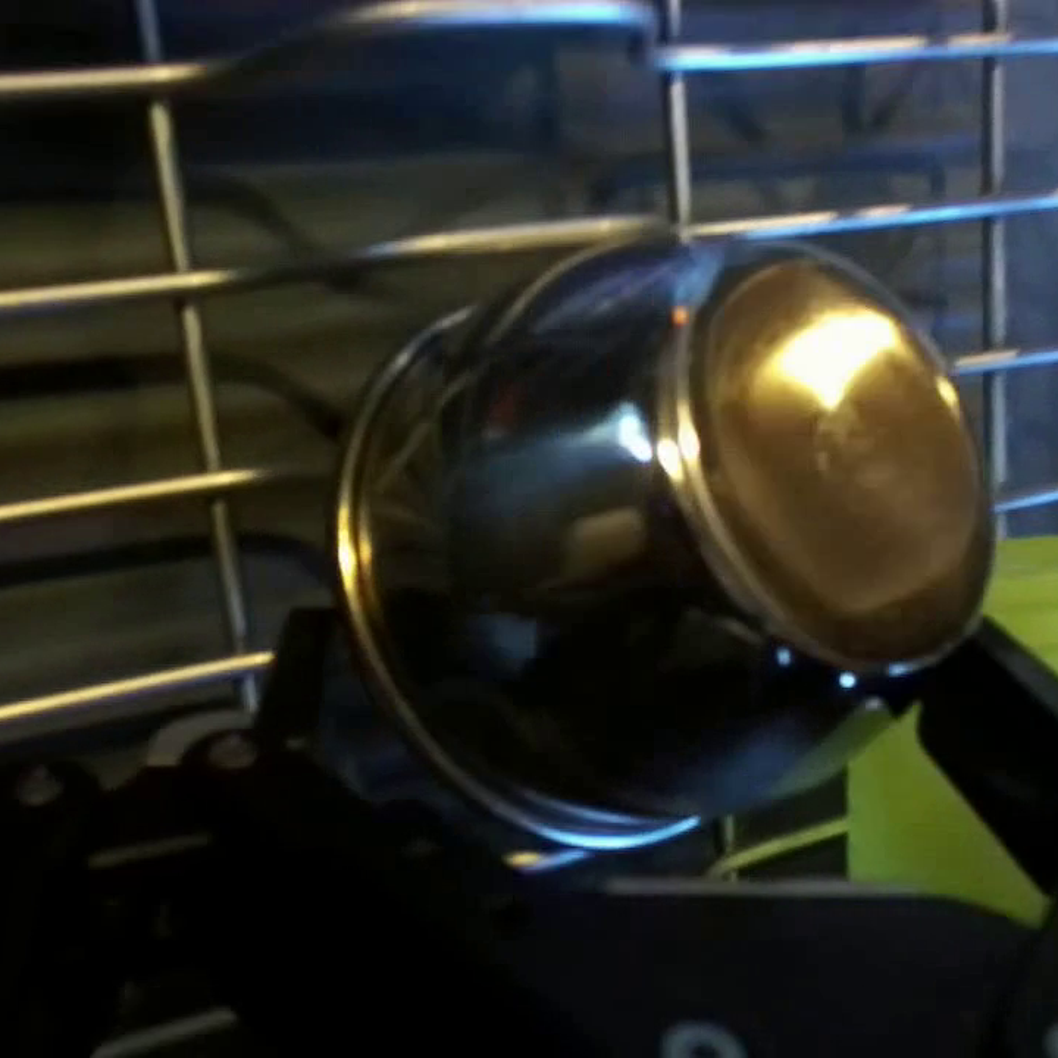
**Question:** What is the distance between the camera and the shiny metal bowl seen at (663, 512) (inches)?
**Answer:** approx. 4.6 in

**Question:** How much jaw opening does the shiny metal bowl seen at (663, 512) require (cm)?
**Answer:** approx. 8.1 cm

